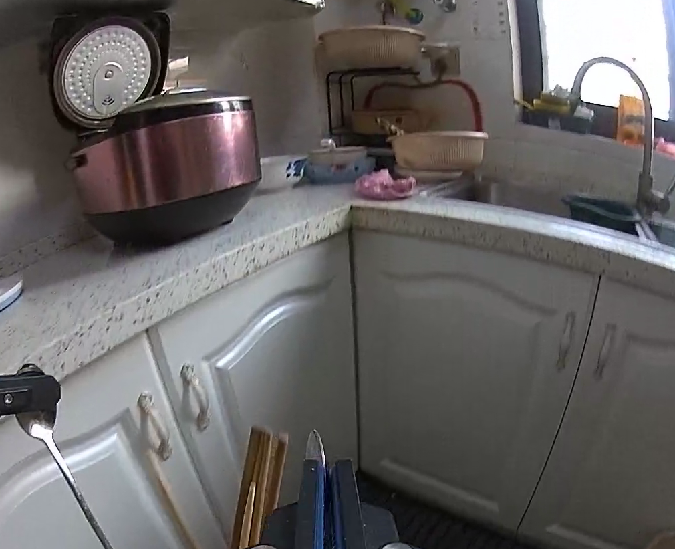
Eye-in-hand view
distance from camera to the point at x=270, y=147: 117.0 cm
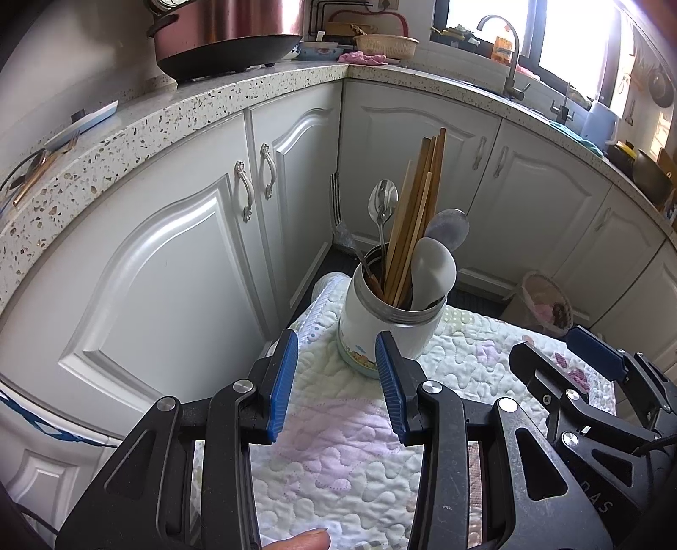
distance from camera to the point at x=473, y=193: 70.1 cm
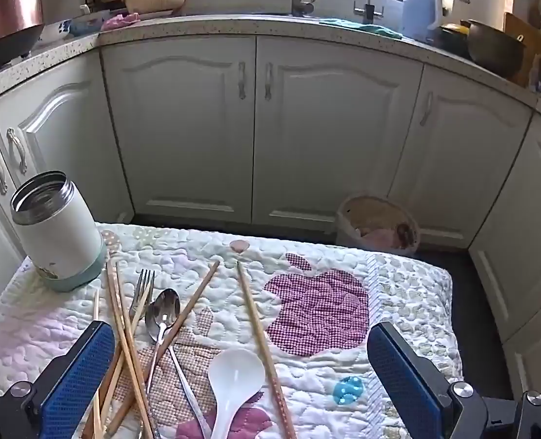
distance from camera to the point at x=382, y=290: 35.9 cm
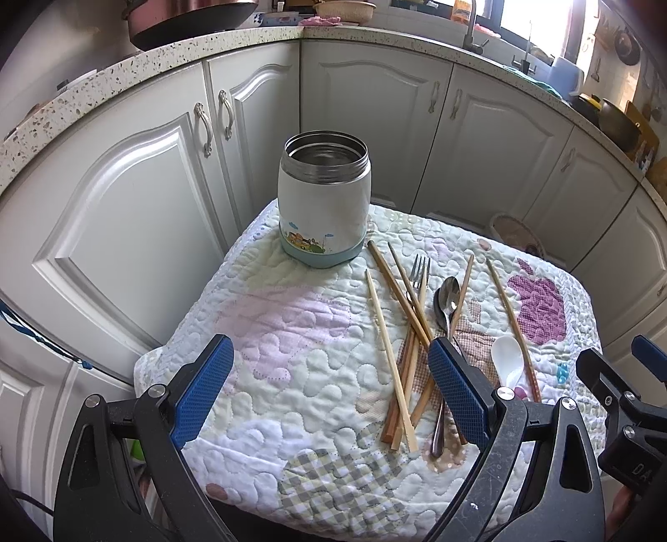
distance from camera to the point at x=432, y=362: 10.8 cm
